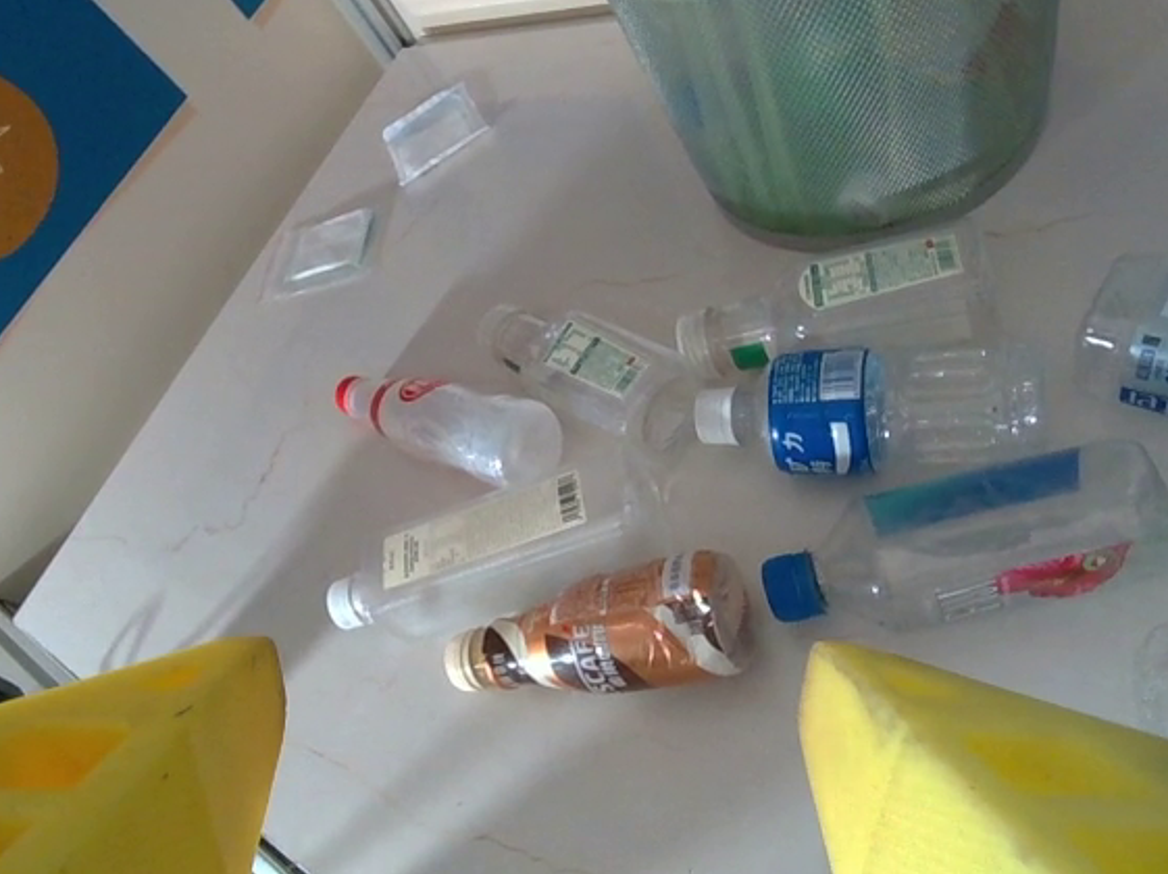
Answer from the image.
* **the brown bottle located at x=598, y=648 grip opening (cm):** 5
